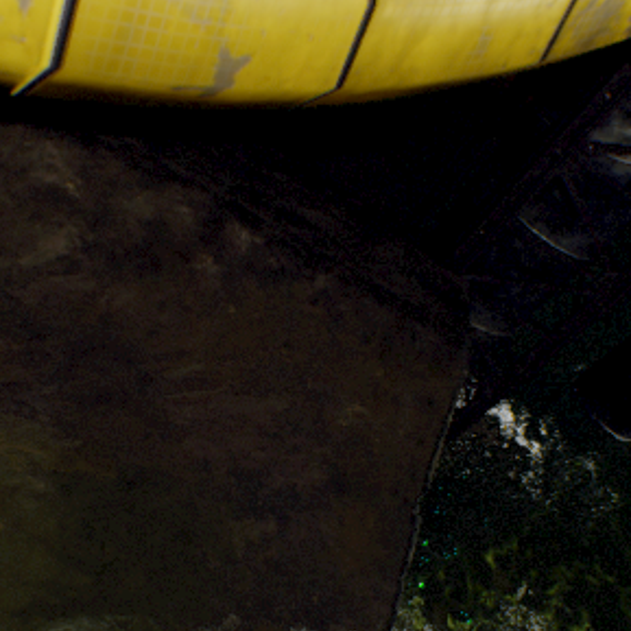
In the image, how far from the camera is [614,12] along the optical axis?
1508mm

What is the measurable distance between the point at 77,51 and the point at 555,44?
95cm

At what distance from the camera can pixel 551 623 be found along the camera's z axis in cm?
945

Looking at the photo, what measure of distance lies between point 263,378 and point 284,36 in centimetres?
69

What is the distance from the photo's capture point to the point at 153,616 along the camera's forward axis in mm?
1187

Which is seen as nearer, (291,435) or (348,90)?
(348,90)

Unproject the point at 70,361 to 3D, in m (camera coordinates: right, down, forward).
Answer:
(-0.49, 0.10, 1.35)

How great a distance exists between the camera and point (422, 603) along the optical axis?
335 inches

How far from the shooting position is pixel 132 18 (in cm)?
98

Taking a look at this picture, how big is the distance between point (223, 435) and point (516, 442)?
4.52 m

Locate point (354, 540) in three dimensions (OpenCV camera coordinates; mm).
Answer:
(82, 494, 1472)

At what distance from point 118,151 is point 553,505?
10.7m

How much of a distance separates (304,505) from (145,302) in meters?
0.55

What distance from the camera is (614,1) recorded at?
4.85 feet

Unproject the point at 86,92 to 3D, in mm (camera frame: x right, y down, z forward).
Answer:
(-352, -329, 1096)

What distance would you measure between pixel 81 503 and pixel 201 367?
1.25 feet

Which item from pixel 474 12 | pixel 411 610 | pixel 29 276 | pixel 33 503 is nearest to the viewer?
pixel 33 503

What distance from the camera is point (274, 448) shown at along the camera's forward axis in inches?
57.9

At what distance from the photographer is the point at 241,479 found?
55.6 inches

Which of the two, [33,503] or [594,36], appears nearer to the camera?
[33,503]

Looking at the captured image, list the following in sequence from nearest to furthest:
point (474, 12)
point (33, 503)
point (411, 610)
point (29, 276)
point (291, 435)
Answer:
point (33, 503), point (474, 12), point (29, 276), point (291, 435), point (411, 610)

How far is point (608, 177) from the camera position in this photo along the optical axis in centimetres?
283

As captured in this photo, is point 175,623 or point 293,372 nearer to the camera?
point 175,623
